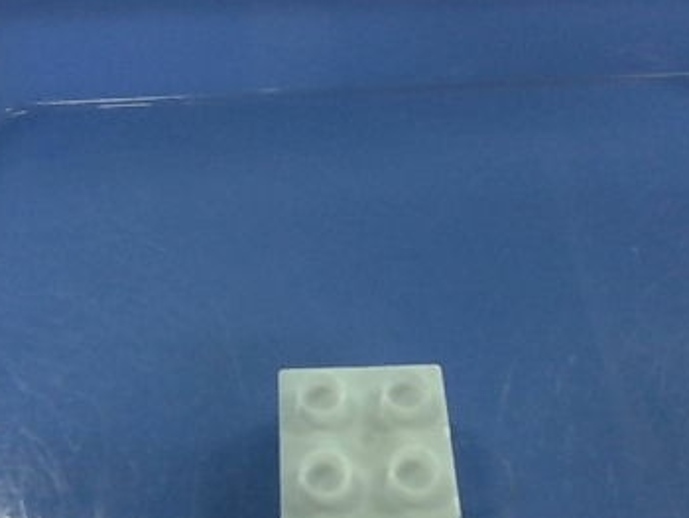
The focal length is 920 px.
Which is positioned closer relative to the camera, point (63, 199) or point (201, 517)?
point (201, 517)

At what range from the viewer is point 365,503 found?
161 mm

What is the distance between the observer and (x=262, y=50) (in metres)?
0.244

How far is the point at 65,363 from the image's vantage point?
19.9cm

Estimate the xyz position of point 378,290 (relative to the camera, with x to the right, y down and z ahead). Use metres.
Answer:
(0.008, 0.007, 0.214)

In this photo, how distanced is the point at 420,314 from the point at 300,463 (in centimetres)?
6.0

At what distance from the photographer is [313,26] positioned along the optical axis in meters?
0.241

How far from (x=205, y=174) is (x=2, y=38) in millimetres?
61

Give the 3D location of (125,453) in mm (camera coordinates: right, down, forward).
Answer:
(-45, 40, 187)

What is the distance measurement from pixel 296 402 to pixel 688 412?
8.7cm

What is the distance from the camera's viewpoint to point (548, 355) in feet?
0.674

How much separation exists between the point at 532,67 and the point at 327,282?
0.299ft

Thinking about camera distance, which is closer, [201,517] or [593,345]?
[201,517]

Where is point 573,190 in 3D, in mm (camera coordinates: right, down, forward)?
(58, -17, 236)

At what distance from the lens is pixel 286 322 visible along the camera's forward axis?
208 mm

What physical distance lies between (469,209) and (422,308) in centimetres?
3.3

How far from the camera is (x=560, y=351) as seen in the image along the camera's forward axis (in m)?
0.206

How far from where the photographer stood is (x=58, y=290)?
0.690ft

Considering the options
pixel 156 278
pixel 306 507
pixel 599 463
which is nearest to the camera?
pixel 306 507

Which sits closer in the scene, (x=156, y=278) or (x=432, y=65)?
(x=156, y=278)

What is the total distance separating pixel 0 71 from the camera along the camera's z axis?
0.773 feet

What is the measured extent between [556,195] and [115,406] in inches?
4.73

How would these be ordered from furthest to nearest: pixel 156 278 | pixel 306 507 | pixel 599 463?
1. pixel 156 278
2. pixel 599 463
3. pixel 306 507
